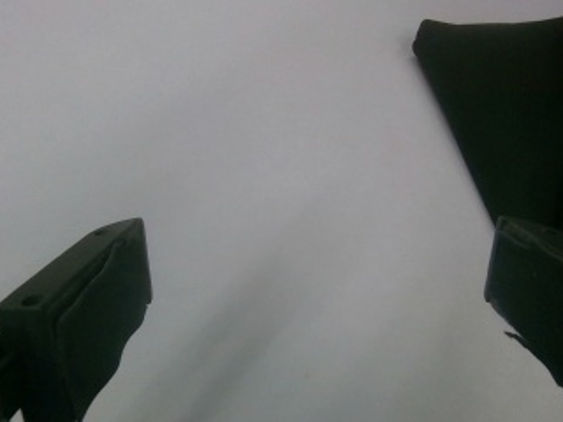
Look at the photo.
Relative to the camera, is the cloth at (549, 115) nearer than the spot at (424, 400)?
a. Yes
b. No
b. No
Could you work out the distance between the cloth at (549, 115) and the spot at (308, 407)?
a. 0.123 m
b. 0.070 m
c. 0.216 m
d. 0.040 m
c. 0.216 m
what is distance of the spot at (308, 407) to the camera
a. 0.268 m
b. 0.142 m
b. 0.142 m
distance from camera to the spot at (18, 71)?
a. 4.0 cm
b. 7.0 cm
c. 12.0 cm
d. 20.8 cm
d. 20.8 cm
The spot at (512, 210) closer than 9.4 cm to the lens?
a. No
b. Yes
a. No
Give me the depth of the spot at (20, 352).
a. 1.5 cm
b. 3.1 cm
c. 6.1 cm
c. 6.1 cm
